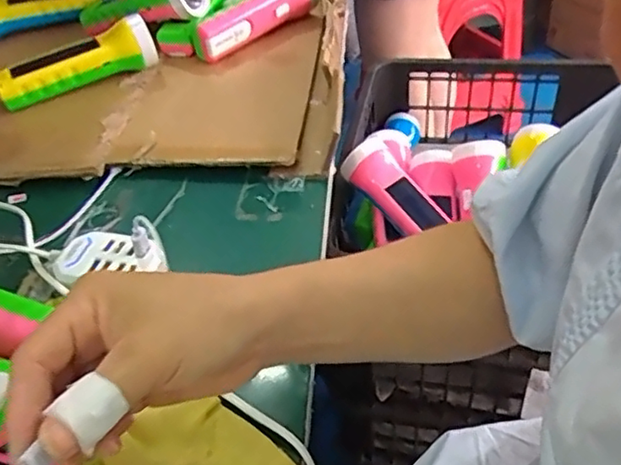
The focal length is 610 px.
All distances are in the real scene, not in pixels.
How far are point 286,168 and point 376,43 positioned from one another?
0.615 meters

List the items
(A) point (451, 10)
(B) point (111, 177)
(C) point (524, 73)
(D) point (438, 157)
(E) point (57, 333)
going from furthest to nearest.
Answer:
(A) point (451, 10)
(C) point (524, 73)
(D) point (438, 157)
(B) point (111, 177)
(E) point (57, 333)

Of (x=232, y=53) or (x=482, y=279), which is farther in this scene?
(x=232, y=53)

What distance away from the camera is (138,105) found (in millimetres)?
608

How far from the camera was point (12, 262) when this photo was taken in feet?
1.523

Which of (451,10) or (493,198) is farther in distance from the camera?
(451,10)

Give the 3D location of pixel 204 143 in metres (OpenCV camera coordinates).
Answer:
(-0.100, -0.083, 0.573)

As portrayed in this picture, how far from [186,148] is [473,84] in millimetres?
455

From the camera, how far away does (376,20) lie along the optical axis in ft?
3.417

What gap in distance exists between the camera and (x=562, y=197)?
1.038 feet

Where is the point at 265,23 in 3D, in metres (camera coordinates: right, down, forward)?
(-0.050, -0.233, 0.689)

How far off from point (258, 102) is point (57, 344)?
0.421 metres

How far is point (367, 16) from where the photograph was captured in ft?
3.369

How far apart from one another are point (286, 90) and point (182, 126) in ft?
0.389

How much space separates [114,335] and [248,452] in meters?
0.125

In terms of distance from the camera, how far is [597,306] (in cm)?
25.1

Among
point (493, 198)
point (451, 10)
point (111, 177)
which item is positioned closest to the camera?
point (493, 198)

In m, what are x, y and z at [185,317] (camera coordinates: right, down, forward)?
(-0.051, 0.035, 0.249)

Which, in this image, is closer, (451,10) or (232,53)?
(232,53)

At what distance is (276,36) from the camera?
0.696 metres

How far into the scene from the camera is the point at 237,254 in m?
0.463

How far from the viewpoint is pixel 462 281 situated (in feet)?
1.172

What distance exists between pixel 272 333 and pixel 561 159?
0.185 m
